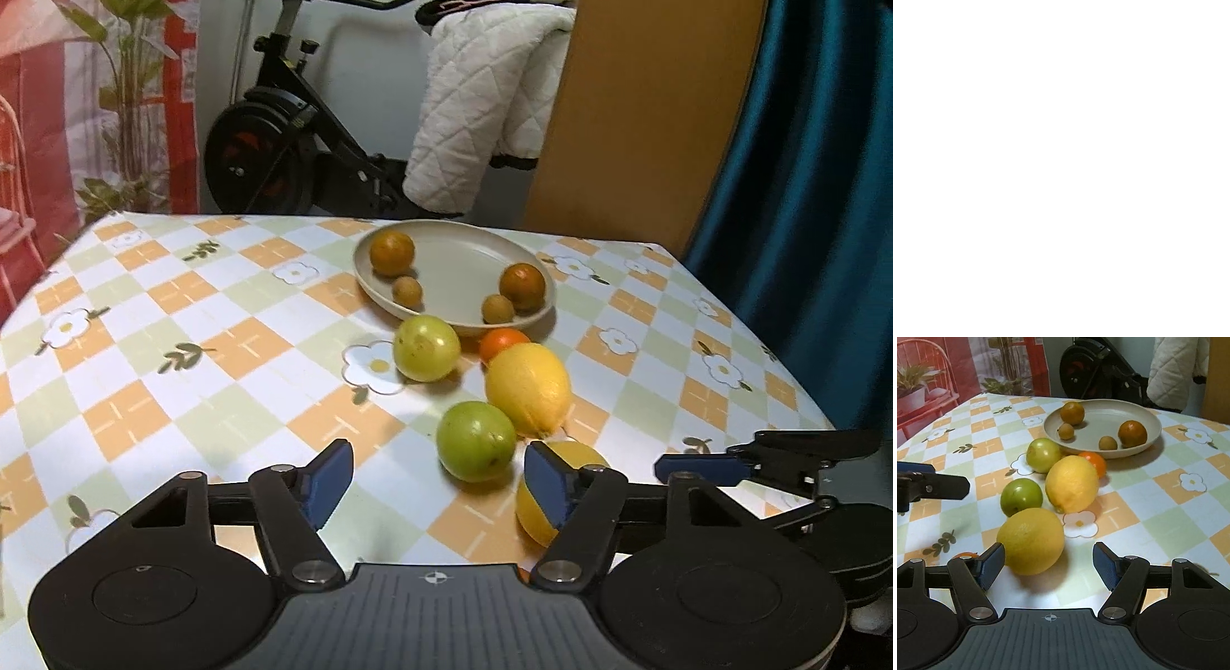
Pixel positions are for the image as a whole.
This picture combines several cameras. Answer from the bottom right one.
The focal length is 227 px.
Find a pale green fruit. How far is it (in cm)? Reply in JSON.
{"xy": [1043, 455], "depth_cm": 28.5}
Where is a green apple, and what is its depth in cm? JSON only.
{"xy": [1021, 496], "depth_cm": 22.9}
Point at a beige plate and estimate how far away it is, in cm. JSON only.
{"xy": [1119, 415], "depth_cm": 40.0}
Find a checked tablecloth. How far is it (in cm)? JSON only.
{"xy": [1194, 499], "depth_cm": 23.5}
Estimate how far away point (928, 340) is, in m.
0.70
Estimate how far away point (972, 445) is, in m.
0.41
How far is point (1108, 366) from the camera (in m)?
1.06
